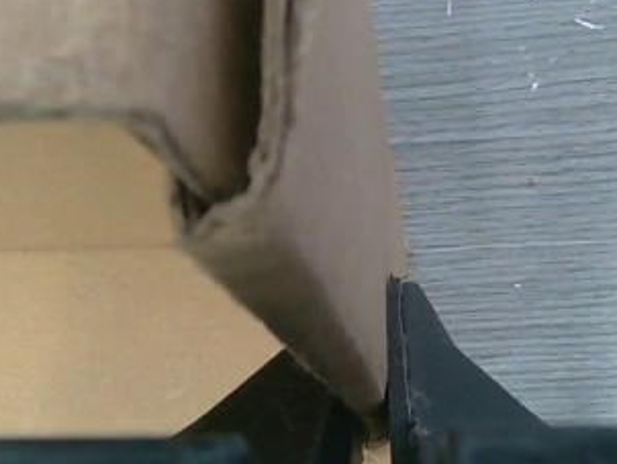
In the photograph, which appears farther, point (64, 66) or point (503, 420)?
point (503, 420)

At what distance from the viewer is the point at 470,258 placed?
0.22m

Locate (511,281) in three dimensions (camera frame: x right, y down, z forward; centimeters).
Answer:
(5.5, 1.3, 21.4)

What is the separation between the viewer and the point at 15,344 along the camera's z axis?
0.24 m

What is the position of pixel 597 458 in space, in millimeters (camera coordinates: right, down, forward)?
(12, 10, 33)

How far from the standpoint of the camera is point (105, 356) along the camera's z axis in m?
0.23

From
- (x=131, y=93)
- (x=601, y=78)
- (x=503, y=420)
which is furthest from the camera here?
(x=601, y=78)

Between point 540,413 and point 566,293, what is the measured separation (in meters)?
0.03

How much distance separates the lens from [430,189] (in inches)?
8.75

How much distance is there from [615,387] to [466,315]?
0.141 ft

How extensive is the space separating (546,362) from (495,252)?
32 millimetres

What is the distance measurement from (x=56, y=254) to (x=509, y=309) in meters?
0.13

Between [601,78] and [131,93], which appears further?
[601,78]

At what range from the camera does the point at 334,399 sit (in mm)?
95

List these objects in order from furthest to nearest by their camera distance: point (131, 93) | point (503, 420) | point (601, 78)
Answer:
1. point (601, 78)
2. point (503, 420)
3. point (131, 93)

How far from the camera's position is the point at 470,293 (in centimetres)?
21.6

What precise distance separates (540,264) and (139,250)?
0.11 metres

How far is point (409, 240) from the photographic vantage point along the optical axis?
0.727 ft

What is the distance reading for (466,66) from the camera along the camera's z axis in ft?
0.74

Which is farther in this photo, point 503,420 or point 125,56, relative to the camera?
point 503,420

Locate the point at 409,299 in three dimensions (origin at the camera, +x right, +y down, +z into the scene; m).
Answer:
(0.017, 0.011, 0.130)

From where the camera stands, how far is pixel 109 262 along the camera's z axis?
237mm

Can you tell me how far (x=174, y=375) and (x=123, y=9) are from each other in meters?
0.18
